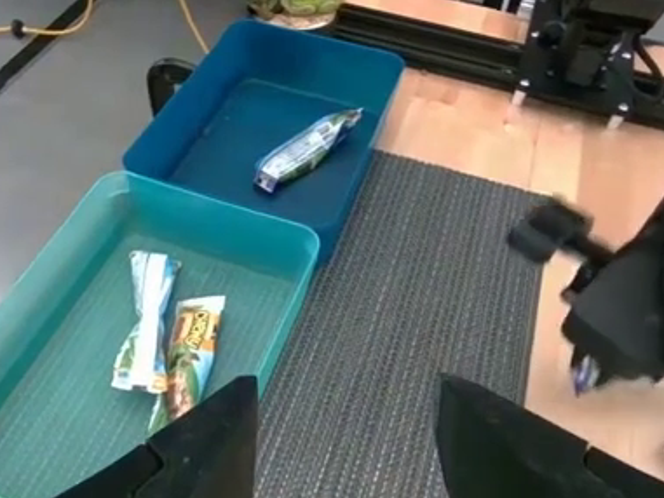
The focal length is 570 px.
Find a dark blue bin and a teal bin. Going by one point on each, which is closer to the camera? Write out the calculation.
Dark blue bin: pixel (277, 77), depth ≈ 63.2 cm
Teal bin: pixel (21, 423), depth ≈ 39.7 cm
Compare the depths: 39.7 < 63.2
Answer: teal bin
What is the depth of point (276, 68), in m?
0.625
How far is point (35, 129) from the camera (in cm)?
180.9
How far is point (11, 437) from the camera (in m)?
0.391
